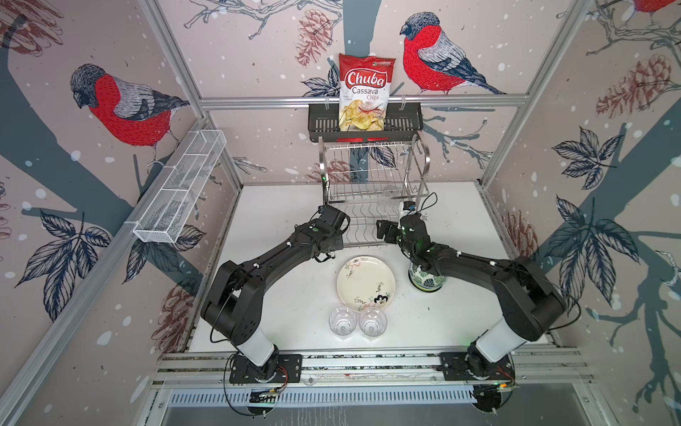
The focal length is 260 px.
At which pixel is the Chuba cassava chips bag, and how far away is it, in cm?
(365, 83), 84.1 cm
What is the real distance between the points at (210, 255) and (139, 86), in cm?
62.7
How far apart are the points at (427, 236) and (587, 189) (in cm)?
46.9
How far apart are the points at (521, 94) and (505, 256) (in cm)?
60.8
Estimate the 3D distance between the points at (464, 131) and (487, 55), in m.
0.29
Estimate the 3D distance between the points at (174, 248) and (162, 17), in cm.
68.9
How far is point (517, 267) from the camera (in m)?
0.51
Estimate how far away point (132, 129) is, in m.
0.69
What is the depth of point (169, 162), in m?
0.80
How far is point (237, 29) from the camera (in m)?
0.80
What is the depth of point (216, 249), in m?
1.07
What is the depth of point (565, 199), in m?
0.80
